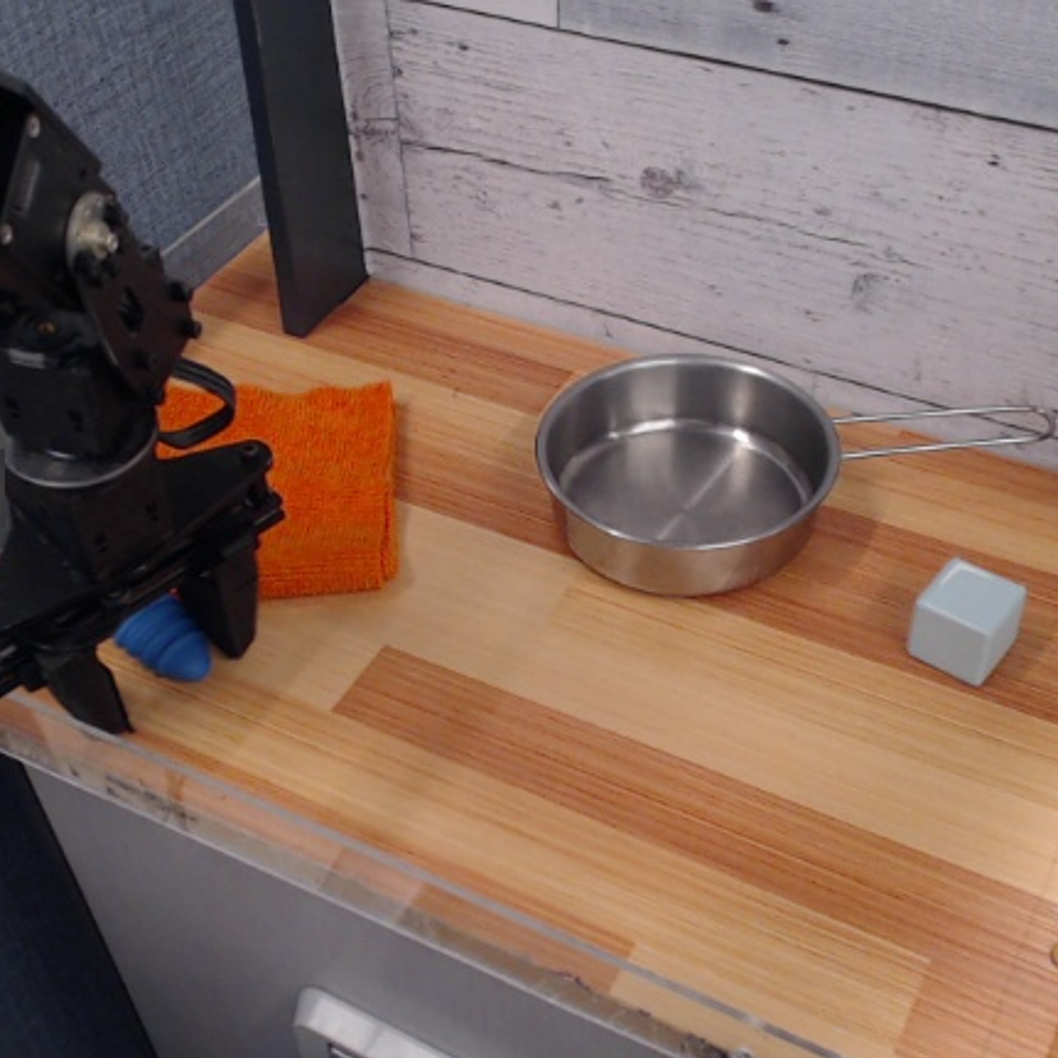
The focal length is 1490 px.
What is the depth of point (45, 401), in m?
0.355
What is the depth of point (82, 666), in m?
0.412
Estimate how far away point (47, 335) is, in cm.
34.8
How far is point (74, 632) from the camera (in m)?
0.415
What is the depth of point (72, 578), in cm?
40.4
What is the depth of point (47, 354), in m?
0.344
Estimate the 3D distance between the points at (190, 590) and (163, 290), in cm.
12.6
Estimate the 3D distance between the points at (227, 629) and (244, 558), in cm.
2.9
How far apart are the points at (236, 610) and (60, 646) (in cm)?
5.8
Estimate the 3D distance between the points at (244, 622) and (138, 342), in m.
0.127
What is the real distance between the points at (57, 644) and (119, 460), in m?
0.067
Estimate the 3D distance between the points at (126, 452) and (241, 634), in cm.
10.2
